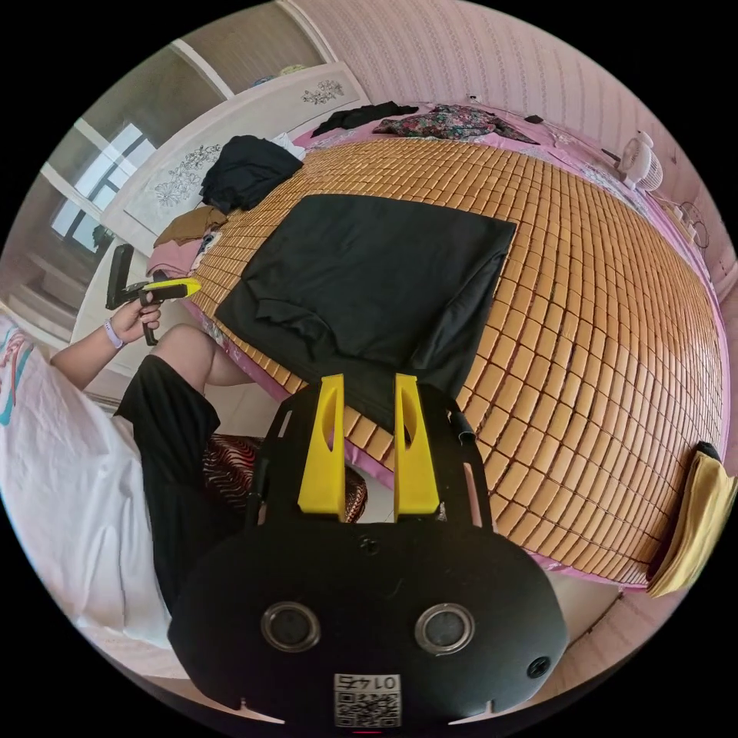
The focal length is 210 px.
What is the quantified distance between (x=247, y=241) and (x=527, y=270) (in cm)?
62.5

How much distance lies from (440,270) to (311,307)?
0.621 feet

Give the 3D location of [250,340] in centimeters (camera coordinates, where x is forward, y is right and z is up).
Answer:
(32.8, -20.0, 5.8)

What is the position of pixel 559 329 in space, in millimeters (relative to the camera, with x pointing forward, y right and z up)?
(197, 230, 56)

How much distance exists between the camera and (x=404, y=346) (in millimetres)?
244

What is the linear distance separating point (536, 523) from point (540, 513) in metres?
0.01

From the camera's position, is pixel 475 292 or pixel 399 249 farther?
pixel 399 249

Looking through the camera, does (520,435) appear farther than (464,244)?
No

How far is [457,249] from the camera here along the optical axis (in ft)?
0.85

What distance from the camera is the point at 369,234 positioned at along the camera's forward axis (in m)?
0.31

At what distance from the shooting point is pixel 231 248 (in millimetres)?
478

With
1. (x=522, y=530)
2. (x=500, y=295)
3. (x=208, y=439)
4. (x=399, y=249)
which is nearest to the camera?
(x=522, y=530)

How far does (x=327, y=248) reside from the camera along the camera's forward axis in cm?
33.0

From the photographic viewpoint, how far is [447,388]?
21.6 cm

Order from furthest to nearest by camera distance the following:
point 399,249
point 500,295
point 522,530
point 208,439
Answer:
point 208,439, point 399,249, point 500,295, point 522,530

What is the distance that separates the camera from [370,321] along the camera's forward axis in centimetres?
26.6

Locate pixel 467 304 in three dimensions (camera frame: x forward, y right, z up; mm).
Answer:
(225, 113, 81)

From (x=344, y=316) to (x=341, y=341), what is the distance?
0.04 meters

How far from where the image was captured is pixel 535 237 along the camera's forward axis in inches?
9.22

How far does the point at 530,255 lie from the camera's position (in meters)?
0.23

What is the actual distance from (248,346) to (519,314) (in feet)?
1.33

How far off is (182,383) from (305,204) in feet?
1.59
